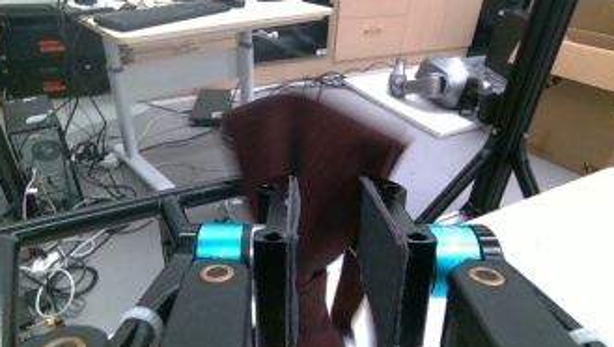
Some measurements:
From the camera, how far is the dark maroon cloth? Use a full sentence.

In this image, the depth of the dark maroon cloth is roughly 12.8 cm.

